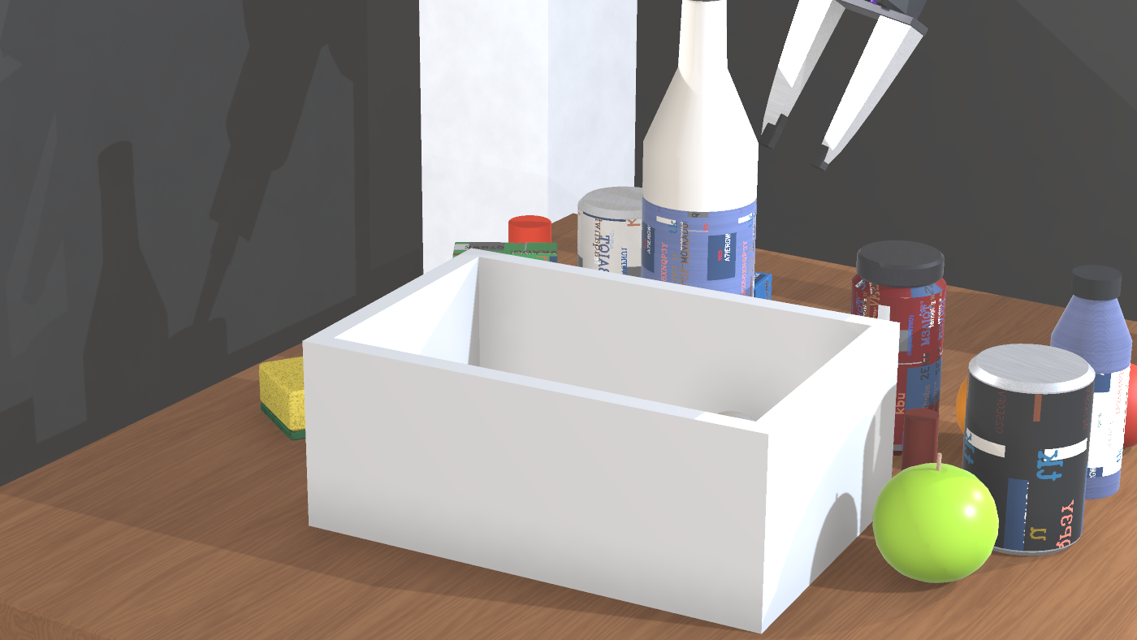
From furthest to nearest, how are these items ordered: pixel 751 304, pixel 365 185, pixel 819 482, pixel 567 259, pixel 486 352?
pixel 365 185
pixel 567 259
pixel 486 352
pixel 751 304
pixel 819 482

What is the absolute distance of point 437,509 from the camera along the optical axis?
1.442 meters

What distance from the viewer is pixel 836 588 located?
1415mm

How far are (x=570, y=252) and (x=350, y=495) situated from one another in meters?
0.559

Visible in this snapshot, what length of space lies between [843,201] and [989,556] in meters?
0.677

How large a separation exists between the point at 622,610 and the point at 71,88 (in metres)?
0.642

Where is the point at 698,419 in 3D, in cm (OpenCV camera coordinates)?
(7.1, 5.4, 134.0)

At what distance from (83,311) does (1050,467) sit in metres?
0.762

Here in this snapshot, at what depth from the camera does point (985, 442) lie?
1.443 metres

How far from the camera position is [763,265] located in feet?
6.434

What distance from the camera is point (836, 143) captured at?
1628 millimetres

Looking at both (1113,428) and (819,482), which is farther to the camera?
(1113,428)

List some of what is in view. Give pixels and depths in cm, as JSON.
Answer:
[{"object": "can", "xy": [1031, 443], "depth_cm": 142.9}]

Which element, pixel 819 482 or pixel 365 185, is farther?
pixel 365 185

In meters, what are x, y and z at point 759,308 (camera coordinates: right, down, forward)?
(0.118, -0.007, 1.514)

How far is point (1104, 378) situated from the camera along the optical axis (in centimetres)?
150.8

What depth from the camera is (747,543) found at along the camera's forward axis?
4.422 feet

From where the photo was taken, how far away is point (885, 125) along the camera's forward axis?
80.57 inches
